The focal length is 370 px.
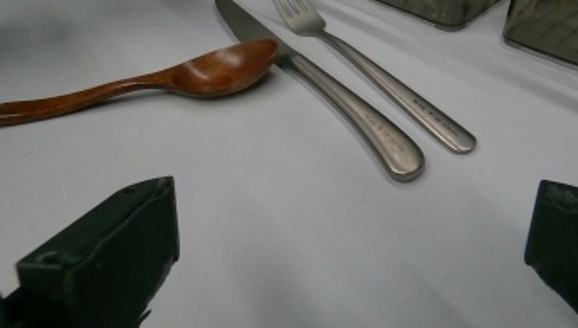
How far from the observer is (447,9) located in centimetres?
20.8

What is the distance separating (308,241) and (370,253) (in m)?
0.025

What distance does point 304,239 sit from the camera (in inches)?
5.69

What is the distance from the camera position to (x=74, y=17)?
1.078 ft

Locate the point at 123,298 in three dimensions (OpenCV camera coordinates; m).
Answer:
(-0.028, 0.023, 0.064)

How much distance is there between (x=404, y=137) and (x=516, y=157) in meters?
0.048

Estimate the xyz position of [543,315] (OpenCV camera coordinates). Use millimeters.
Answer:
(81, 48, 110)

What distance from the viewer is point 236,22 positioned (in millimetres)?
263

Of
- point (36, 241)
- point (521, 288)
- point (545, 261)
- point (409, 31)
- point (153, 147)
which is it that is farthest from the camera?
point (409, 31)

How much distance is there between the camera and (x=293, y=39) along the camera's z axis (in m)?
0.241

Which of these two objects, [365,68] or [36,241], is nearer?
[36,241]

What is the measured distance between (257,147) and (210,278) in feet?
0.222

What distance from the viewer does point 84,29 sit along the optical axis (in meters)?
0.310

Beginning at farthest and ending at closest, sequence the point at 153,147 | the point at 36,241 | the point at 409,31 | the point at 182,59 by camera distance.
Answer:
the point at 182,59, the point at 409,31, the point at 153,147, the point at 36,241

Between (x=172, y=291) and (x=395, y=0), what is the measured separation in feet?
0.706

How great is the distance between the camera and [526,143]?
15.2 centimetres

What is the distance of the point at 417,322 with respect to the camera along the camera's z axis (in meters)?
0.117

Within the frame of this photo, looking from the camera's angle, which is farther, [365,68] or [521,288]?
[365,68]

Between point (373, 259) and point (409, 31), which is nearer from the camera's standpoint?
point (373, 259)

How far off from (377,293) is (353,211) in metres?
0.035

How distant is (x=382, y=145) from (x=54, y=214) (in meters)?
0.158

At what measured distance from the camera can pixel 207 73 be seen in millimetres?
208

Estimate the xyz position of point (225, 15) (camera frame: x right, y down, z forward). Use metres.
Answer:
(-0.046, -0.110, 0.273)
